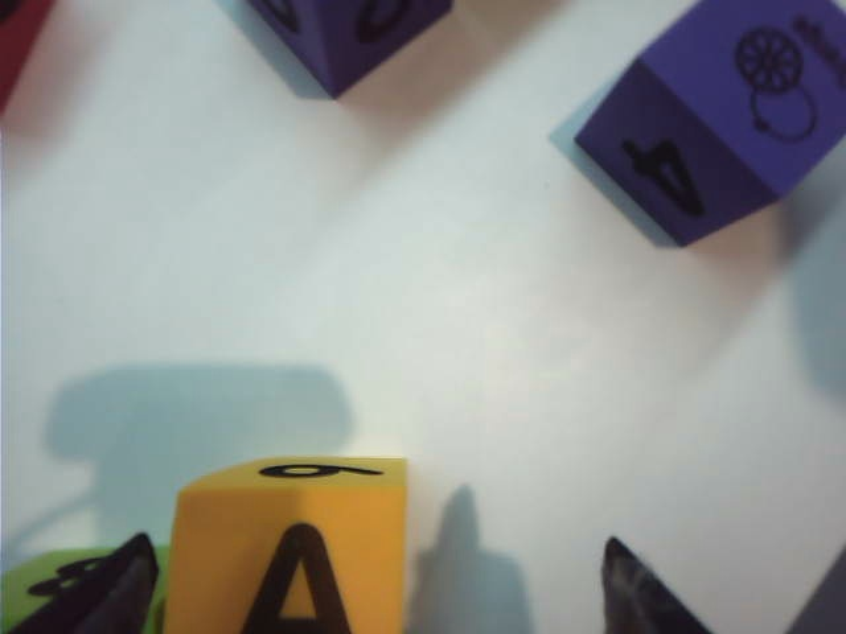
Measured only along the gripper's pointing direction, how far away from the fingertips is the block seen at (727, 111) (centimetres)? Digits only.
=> 8.9
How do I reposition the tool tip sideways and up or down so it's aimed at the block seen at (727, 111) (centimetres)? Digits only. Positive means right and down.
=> (8.0, -5.2)
